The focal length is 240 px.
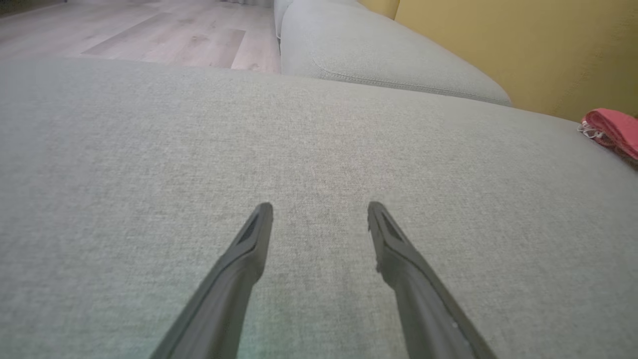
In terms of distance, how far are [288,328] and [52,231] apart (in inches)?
4.71

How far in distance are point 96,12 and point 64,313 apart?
2640 mm

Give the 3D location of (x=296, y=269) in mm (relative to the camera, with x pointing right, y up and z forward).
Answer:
(-11, -38, 116)

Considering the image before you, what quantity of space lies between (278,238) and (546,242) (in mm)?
174

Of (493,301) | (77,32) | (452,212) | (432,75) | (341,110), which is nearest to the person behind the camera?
(493,301)

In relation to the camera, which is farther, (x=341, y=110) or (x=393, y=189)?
(x=341, y=110)

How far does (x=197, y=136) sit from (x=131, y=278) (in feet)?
0.35

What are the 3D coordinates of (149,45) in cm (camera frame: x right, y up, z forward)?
(-97.1, 83.0, 134.5)

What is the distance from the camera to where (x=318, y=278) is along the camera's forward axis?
0.12 meters

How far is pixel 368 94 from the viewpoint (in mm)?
294

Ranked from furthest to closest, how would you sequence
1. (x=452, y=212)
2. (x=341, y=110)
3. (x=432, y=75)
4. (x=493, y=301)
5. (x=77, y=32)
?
(x=77, y=32), (x=432, y=75), (x=341, y=110), (x=452, y=212), (x=493, y=301)

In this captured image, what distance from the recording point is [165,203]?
129 mm

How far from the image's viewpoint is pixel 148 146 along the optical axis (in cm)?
15.8

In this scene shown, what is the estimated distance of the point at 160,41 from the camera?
4.637ft

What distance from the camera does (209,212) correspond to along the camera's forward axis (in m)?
0.13

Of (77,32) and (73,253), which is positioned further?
(77,32)

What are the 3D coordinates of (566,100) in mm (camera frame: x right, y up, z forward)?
(593, 215, 551)

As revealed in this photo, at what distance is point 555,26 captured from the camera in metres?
0.55

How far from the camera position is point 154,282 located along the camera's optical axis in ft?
0.33

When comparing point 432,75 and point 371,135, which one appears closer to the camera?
point 371,135

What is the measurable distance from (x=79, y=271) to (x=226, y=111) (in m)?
0.15

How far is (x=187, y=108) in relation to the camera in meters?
0.20

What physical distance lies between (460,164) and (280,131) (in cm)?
15.0
